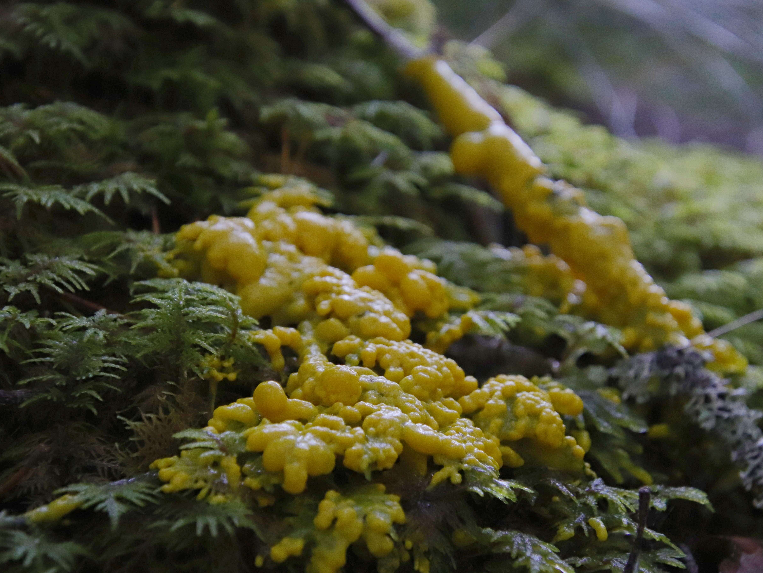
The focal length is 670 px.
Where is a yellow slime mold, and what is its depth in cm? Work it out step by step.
Position in the image: (563, 222)
Edge pixels: (409, 65), (722, 370)
Apparent size = sqrt((722 - 409)**2 + (370 - 65)**2) = 437 px
Actual size ~ 8.5 cm
Distance = focal length * actual size / apparent size = 670 * 8.5 / 437 = 13.0 cm
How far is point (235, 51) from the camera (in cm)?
14.9
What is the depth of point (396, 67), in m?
0.168
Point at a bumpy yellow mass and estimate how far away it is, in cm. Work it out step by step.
Position in the image: (354, 379)
Edge pixels: (179, 234), (582, 470)
Apparent size = sqrt((582 - 179)**2 + (470 - 234)**2) = 467 px
Actual size ~ 6.6 cm
Distance = focal length * actual size / apparent size = 670 * 6.6 / 467 = 9.5 cm
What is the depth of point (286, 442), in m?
0.080
